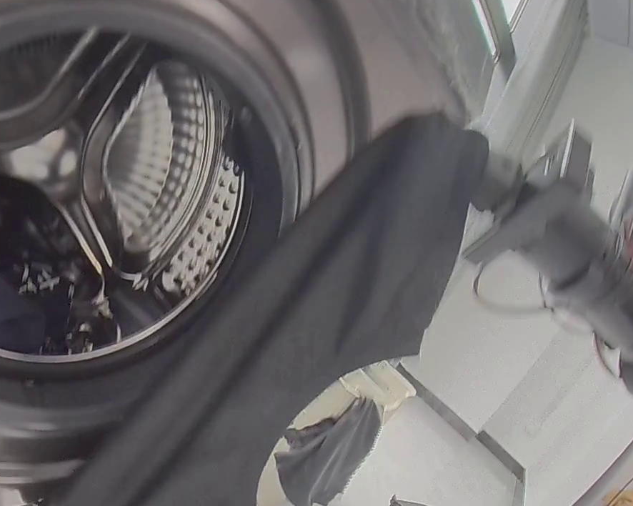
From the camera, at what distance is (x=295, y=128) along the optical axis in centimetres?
27.6

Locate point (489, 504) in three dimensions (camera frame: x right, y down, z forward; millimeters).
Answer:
(917, 1145, 1554)

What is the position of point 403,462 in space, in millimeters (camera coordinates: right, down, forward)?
(396, 828, 1408)

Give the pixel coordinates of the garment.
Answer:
(263,348)

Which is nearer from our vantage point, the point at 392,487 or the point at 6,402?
the point at 6,402

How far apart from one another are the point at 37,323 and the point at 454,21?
492mm

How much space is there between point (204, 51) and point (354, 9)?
0.12m

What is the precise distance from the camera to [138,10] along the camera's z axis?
16.2 centimetres

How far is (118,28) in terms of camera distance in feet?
0.53

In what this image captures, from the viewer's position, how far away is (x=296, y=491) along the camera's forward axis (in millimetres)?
611

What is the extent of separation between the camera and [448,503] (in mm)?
1292

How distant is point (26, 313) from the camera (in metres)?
0.28

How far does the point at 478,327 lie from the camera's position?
242.5 centimetres

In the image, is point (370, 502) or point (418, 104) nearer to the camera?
point (418, 104)

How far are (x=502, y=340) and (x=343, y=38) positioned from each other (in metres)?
2.48

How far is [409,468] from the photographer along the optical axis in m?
1.39

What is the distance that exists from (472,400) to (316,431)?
209.1 cm
